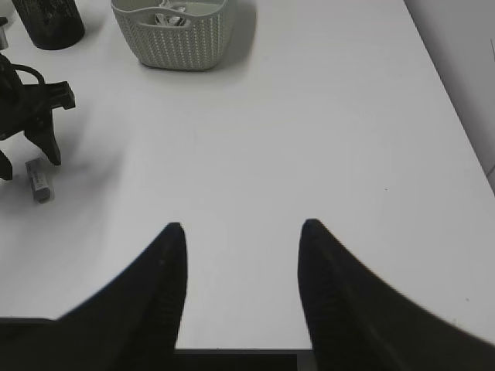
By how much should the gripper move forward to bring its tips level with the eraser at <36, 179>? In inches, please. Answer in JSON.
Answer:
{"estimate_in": 10.5}
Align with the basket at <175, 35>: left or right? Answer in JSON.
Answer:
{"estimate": "left"}
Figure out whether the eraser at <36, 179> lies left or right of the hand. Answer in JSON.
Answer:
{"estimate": "left"}
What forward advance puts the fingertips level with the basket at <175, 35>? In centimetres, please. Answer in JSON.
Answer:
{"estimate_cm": 40.0}
